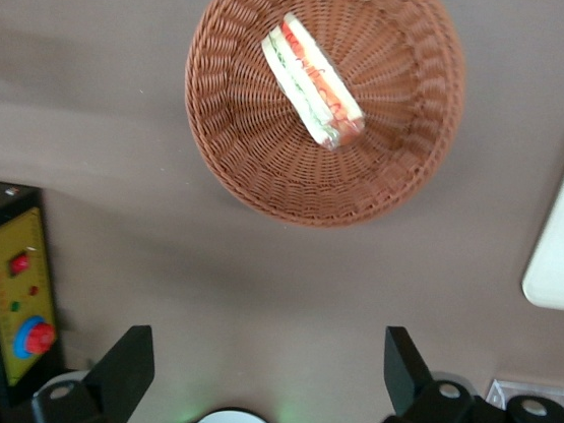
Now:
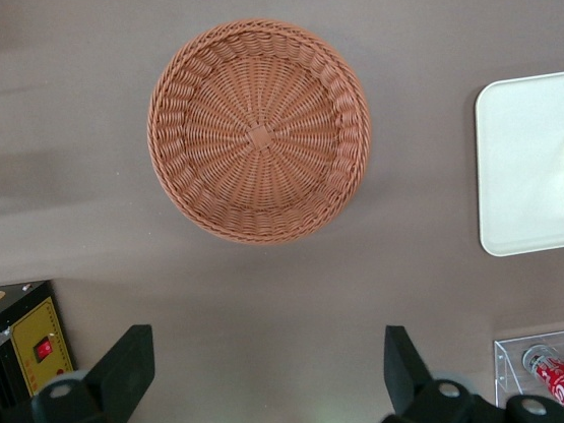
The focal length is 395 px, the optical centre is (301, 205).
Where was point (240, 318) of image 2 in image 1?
[237, 285]
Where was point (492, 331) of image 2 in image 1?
[495, 371]
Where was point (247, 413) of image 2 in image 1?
[219, 374]
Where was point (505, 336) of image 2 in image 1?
[507, 378]
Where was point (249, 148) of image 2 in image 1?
hidden
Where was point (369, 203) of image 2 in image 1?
[417, 208]
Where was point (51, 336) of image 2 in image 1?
[30, 250]
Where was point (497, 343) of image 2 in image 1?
[496, 383]
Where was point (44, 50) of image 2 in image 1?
out of view
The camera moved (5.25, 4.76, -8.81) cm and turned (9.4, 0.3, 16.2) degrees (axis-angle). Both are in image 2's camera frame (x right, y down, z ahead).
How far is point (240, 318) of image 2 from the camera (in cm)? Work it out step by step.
In image 1: (237, 285)
Lens distortion: small
Without the rotation = (237, 285) rotated by (-9.4, -0.3, -16.2) degrees = (267, 371)
Shift in y = 371 - 318 = 53 px
Pixels from centre = 371 - 205 = 166 px
Depth = (focal length * move down - pixels from centre * move ahead) / shift = (395 * 4.76 - 166 * (-8.81)) / 53 = (1880.2 - (-1462.46)) / 53 = 3342.66 / 53 = 63.1 cm
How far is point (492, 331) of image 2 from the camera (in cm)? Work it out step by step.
In image 1: (495, 371)
Lens distortion: small
Without the rotation = (495, 371) rotated by (-9.4, -0.3, -16.2) degrees = (558, 384)
Shift in x = 558 - 492 = 66 px
Pixels from centre = 558 - 301 = 257 px
Depth = (focal length * move right - pixels from centre * move ahead) / shift = (395 * 5.25 - 257 * (-8.81)) / 66 = (2073.75 - (-2264.17)) / 66 = 4337.92 / 66 = 65.7 cm
